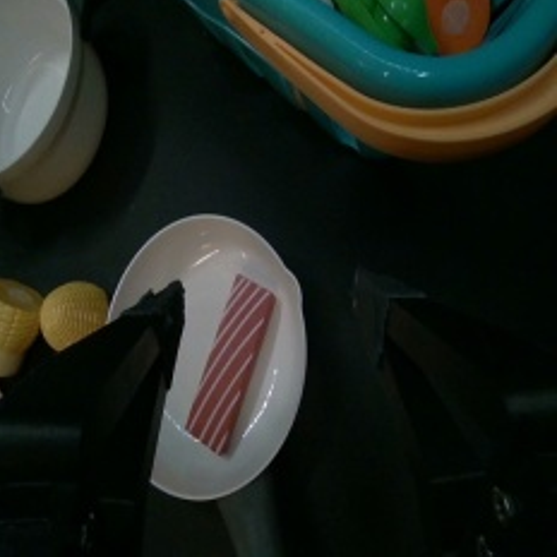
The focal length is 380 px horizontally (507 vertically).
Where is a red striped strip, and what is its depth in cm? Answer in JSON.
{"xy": [236, 363], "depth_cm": 19.4}
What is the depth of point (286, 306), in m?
0.196
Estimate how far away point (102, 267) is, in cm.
23.5
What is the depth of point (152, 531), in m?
0.195
